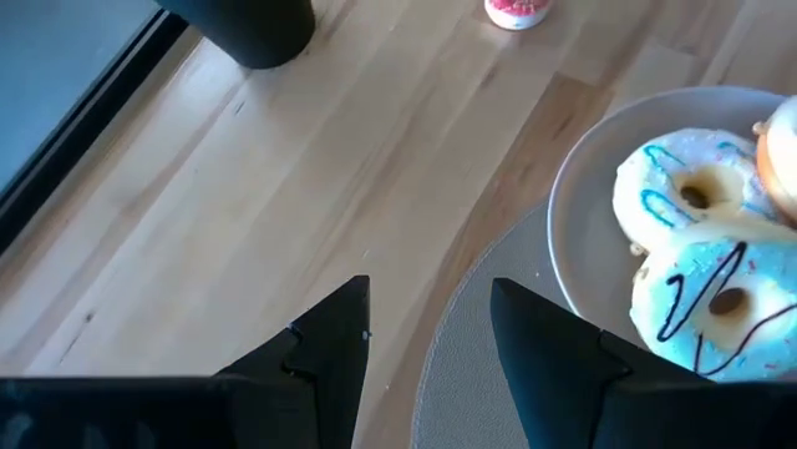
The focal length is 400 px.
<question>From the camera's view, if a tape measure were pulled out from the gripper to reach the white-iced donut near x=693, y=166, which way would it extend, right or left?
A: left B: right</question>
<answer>B</answer>
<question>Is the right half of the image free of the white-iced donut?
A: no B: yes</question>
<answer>A</answer>
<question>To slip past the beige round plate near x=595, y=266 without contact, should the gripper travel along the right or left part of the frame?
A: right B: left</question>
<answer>B</answer>
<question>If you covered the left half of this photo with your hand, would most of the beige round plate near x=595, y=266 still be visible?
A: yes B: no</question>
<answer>A</answer>
